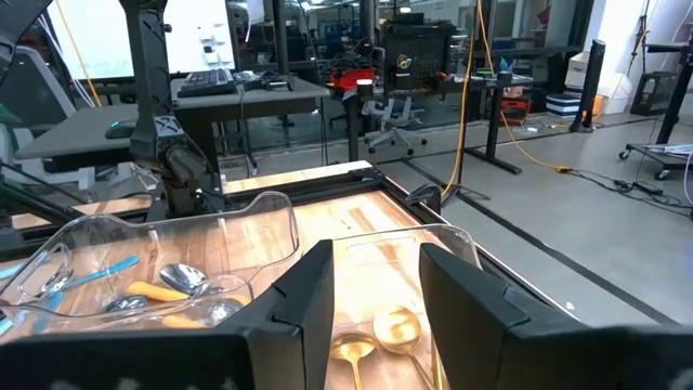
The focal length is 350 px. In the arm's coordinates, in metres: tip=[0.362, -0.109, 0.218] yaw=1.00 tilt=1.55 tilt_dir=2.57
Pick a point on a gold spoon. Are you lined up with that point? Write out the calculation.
Gold spoon: at (352, 346)
Spot straight below the gripper: below the picture
Gap right in the picture ~ -0.016 m
Gap up in the picture ~ 0.171 m
Picture right, in the arm's axes = (cos(yaw), sin(yaw)) = (cos(1.00), sin(1.00)) = (0.540, 0.841)
Picture up, in the arm's axes = (-sin(yaw), cos(yaw)) = (-0.841, 0.540)
Move = gap right * picture right + gap up * picture up = -0.016 * (0.540, 0.841) + 0.171 * (-0.841, 0.540) = (-0.152, 0.079) m
Goal = tip + move = (0.362, -0.109) + (-0.152, 0.079) = (0.210, -0.030) m
Distance to move = sqrt((-0.152)**2 + 0.079**2) = 0.171 m
Lined up (within 0.02 m)? 0.171 >= 0.02, so no
